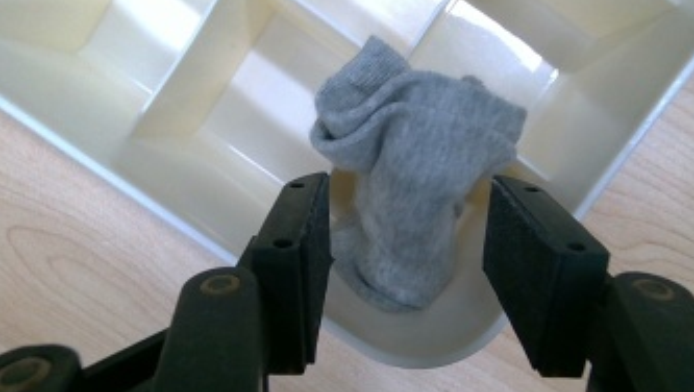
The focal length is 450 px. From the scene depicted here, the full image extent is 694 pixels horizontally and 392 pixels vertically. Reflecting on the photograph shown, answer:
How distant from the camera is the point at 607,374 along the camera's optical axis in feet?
0.212

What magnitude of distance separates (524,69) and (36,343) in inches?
9.51

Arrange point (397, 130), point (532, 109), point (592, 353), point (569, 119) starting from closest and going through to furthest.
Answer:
point (592, 353) < point (397, 130) < point (569, 119) < point (532, 109)

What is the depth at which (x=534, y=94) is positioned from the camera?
0.179m

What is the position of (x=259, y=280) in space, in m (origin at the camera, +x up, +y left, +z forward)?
(-0.014, 0.014, 0.074)

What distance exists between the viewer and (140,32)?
7.38 inches

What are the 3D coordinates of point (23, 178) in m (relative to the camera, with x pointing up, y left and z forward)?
(0.008, 0.137, 0.200)

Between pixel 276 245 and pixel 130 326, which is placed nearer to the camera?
pixel 276 245

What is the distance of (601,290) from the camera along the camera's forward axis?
0.227ft

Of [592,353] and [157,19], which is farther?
[157,19]

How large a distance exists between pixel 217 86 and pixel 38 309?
0.129 metres

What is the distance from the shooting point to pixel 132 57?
0.619ft

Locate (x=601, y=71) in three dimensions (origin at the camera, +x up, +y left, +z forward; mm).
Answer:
(43, -88, 150)

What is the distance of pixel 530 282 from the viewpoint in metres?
0.077

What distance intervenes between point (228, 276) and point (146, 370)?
1.7 centimetres

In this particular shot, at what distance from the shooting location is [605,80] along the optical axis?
0.143 meters

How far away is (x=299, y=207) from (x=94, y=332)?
0.167 m

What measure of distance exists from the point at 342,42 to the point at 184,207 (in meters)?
0.075

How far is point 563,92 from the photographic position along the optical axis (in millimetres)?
172

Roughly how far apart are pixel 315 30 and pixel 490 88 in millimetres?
73

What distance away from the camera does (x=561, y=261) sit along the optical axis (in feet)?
0.223

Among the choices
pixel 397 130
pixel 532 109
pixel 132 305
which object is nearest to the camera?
pixel 397 130

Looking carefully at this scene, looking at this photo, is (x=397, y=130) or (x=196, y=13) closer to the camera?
(x=397, y=130)
